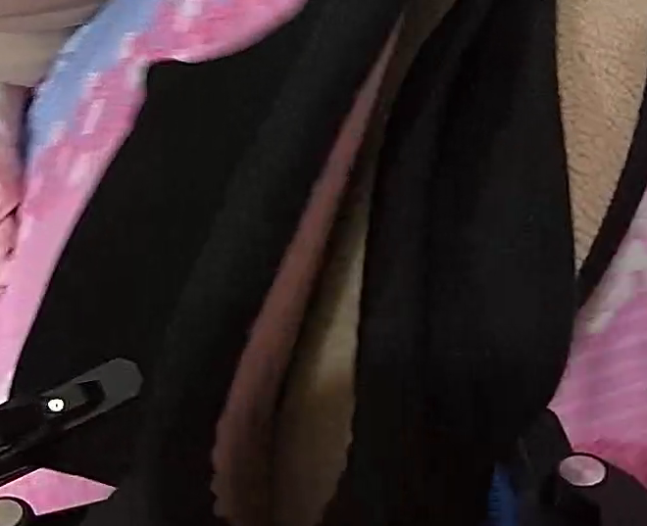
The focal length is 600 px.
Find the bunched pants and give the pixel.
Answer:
[207,203]

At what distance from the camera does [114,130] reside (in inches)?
20.36

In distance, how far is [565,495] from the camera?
0.241 ft

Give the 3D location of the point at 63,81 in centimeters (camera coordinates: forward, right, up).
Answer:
(72.2, -35.2, 23.2)

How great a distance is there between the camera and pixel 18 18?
2.015 feet

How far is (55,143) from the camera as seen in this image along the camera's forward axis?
682 millimetres

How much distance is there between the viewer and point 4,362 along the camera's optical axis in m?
0.703

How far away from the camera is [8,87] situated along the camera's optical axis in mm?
767

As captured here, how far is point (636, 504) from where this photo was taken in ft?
0.219

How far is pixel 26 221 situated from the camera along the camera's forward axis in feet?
2.393
